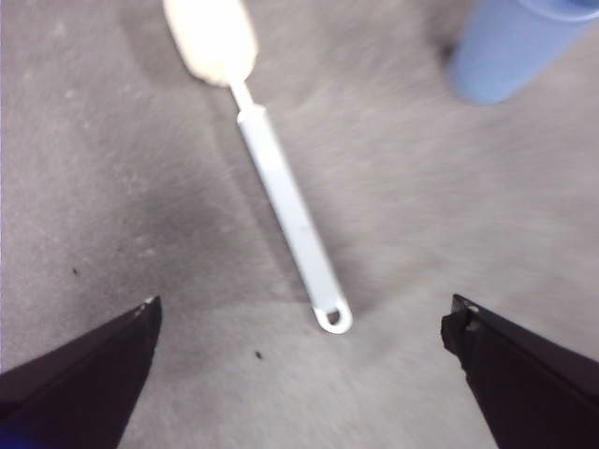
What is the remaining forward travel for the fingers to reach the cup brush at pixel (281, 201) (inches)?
6 in.
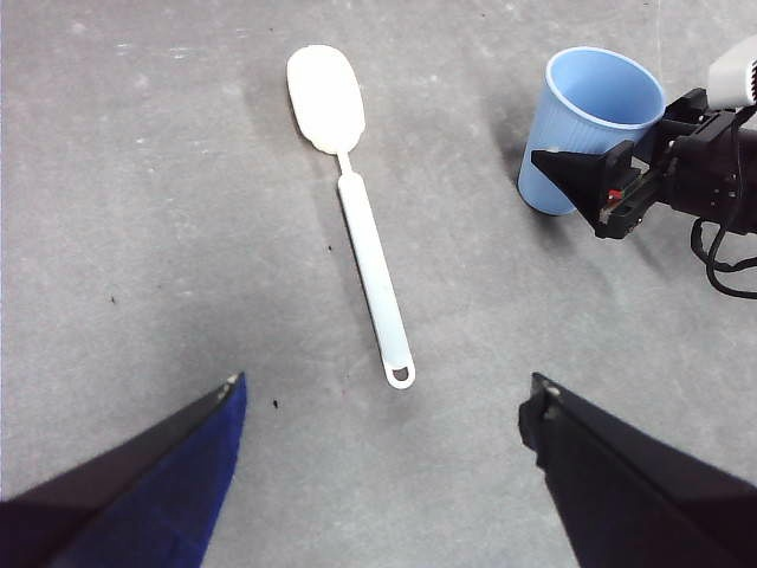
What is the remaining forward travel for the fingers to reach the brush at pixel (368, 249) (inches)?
10 in.
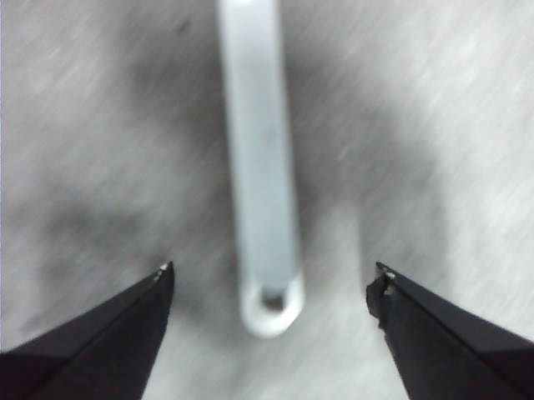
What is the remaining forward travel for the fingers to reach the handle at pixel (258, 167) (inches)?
1 in.
